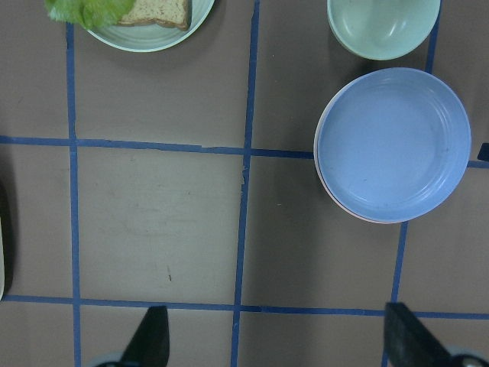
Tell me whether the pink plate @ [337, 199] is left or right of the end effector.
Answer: right
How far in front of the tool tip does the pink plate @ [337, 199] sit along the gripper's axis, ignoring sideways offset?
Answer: about 32.5 centimetres
